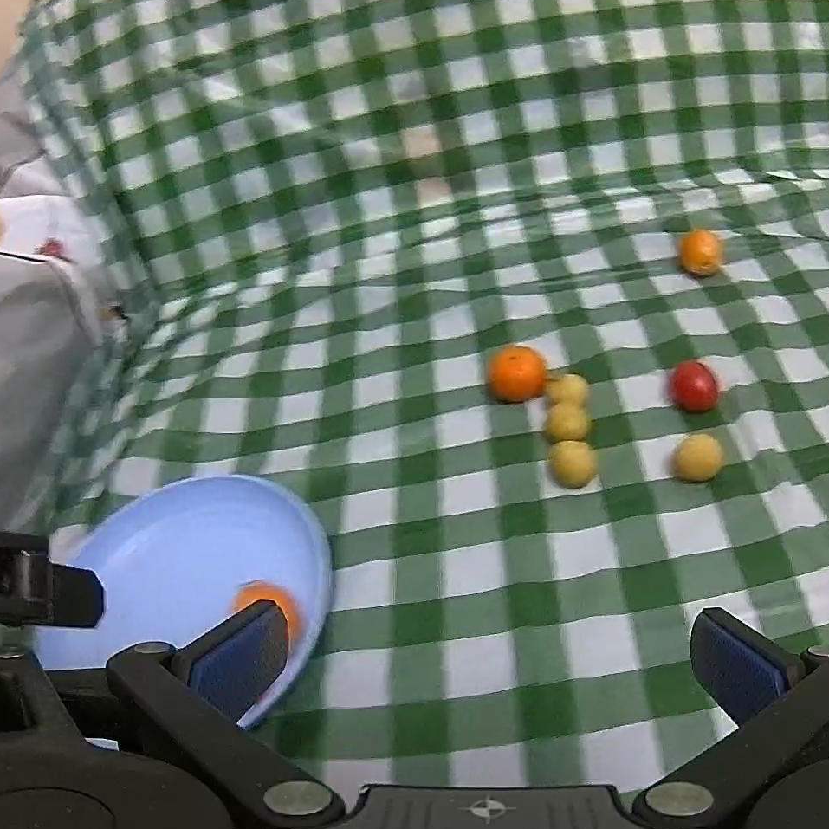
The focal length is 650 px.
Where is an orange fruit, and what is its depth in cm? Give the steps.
Location: (517, 372)
Opposite edges: (487, 373), (546, 373)
Apparent size = 546 − 487 = 59 px
Real size ≈ 3.9 cm
Depth = focal length × real size / apparent size = 650 × 3.9 / 59 = 43.0 cm
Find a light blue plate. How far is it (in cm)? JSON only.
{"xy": [175, 556], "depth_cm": 37.7}
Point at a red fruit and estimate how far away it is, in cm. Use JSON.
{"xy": [695, 388], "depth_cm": 38.8}
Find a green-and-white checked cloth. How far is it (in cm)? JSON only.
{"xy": [367, 133], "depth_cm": 59.0}
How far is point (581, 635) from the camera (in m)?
0.304
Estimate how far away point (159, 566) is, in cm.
37.3
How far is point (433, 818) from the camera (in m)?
0.055
